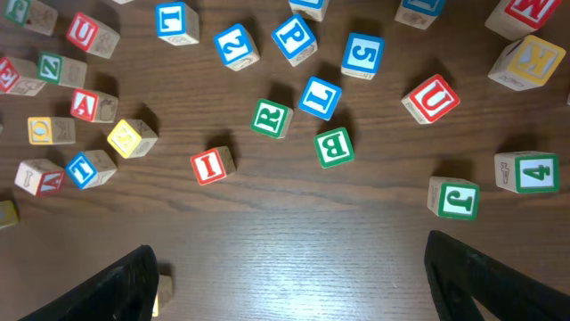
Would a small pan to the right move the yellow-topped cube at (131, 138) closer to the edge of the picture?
yes

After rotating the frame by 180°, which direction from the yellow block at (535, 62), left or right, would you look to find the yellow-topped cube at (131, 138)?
right

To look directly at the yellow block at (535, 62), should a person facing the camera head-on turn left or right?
left

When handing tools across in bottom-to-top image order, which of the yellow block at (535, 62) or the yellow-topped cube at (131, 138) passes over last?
the yellow block

